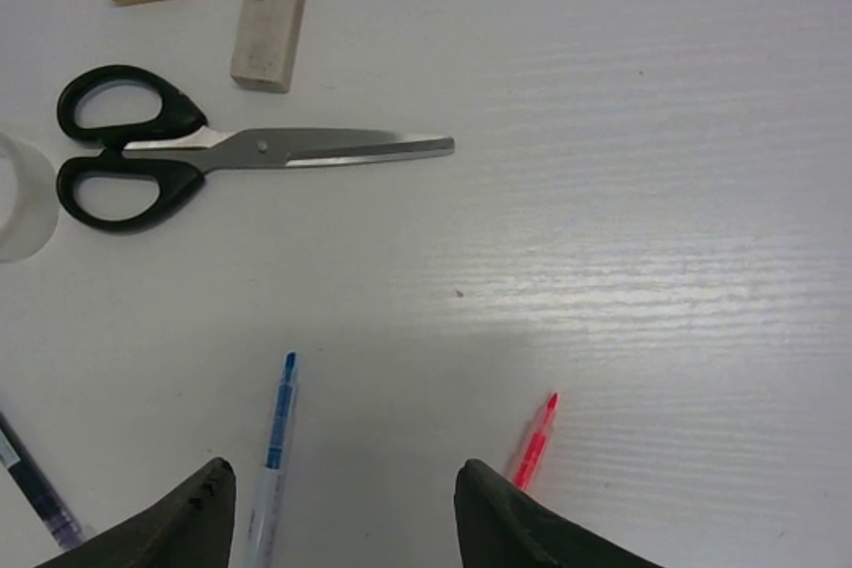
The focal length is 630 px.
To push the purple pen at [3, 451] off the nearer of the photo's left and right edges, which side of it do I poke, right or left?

right

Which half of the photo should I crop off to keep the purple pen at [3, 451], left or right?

right

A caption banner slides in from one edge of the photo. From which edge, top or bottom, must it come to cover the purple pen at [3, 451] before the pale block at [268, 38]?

bottom

